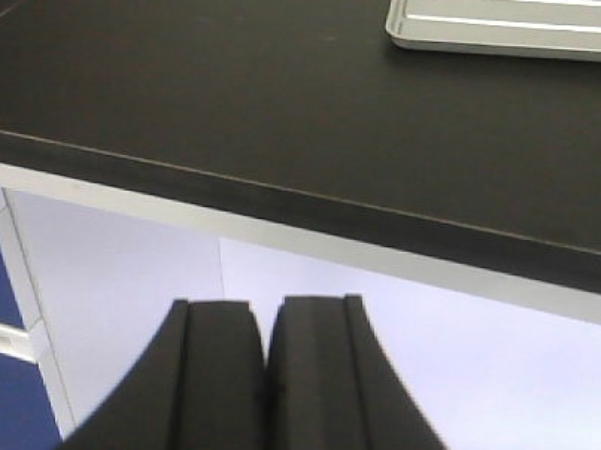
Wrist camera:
**I want the depth gap: how far behind point 424,434 is point 214,221?**
Estimated 31.7 cm.

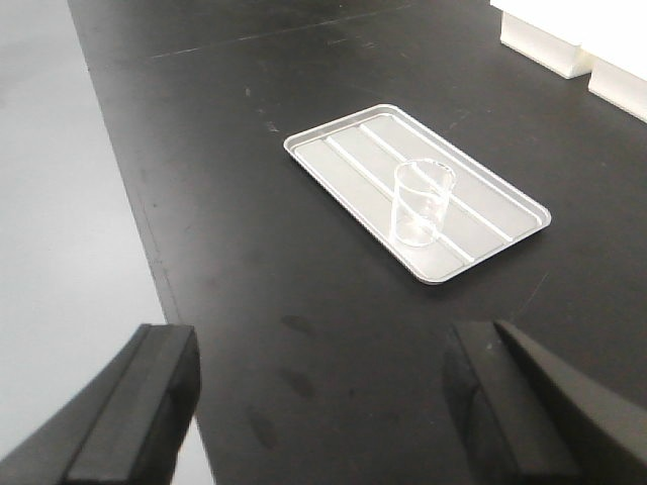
**I want the depth gap: how far behind point 115,378 is point 377,212?**
Estimated 35.2 cm.

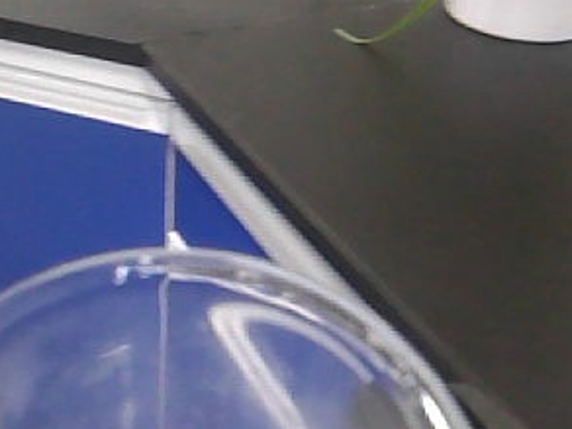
**I want the depth gap: how far behind point 49,308 is point 171,132?**
Estimated 82.6 cm.

